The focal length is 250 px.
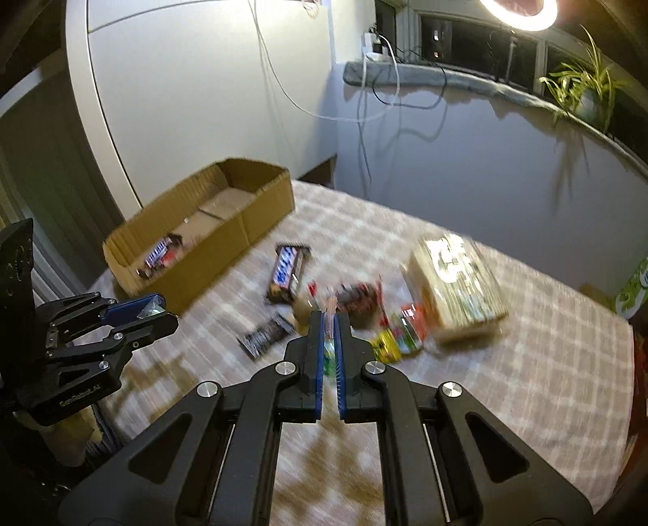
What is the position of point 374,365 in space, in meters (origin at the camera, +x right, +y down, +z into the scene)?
(0.017, 0.038, 0.079)

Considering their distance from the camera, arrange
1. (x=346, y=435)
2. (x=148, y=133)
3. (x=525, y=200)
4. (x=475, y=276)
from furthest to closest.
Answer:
(x=525, y=200) → (x=148, y=133) → (x=475, y=276) → (x=346, y=435)

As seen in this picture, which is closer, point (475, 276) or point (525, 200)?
point (475, 276)

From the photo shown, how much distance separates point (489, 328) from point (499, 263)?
11.6 cm

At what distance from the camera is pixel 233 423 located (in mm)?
63

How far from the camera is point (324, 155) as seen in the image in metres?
0.753

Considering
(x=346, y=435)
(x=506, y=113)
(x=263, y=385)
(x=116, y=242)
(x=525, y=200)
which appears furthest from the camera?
(x=525, y=200)

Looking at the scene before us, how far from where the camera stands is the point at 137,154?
0.999 ft

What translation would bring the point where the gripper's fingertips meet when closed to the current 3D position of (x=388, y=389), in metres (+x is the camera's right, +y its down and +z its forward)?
(0.018, 0.004, -0.062)

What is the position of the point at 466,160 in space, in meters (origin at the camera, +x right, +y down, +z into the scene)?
(0.378, -0.253, 0.557)

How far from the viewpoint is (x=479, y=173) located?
0.551m

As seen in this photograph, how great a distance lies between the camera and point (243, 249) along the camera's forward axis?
0.298m

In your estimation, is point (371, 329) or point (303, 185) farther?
point (303, 185)

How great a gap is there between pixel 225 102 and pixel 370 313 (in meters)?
0.470

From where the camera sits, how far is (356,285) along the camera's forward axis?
220mm

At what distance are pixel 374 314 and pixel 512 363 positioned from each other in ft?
0.499

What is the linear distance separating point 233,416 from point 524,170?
0.719m

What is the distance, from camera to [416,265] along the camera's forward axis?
0.239m

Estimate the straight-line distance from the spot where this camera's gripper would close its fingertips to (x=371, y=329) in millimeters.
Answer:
107

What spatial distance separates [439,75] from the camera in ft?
1.468

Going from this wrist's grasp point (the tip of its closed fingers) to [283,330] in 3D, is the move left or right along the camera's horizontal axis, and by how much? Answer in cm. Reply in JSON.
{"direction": "left", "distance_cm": 4.0}

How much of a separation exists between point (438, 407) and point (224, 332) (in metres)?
0.214

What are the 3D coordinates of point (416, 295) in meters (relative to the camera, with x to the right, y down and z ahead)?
(0.091, 0.039, 0.234)

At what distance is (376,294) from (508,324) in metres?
0.153

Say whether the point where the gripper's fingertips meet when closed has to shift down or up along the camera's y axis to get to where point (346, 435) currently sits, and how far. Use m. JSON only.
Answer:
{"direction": "down", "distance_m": 0.102}

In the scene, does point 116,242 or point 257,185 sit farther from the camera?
point 257,185

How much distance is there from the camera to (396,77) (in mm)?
514
